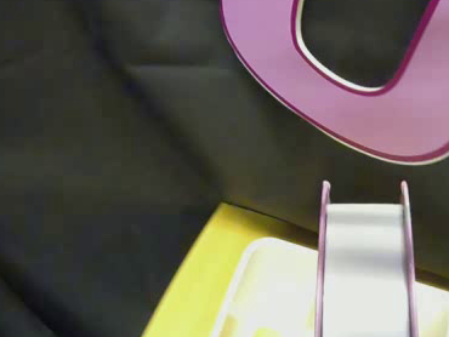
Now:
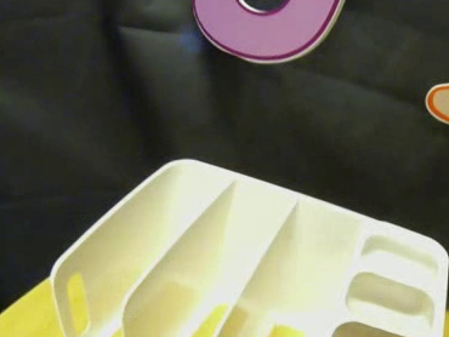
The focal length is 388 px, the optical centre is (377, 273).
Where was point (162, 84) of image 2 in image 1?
[201, 125]
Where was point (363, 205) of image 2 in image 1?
[446, 248]
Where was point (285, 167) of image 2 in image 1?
hidden
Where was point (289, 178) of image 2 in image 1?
hidden
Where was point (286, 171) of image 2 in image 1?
hidden
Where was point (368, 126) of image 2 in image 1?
out of view
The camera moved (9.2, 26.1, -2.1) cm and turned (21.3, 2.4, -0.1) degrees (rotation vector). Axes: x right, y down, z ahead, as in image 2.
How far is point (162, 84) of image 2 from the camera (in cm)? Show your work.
In image 1: (201, 125)
Lens distortion: too large to triangulate
Depth ≈ 42.3 cm
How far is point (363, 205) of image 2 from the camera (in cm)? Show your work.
In image 1: (446, 248)
Lens distortion: too large to triangulate
Depth ≈ 52.5 cm
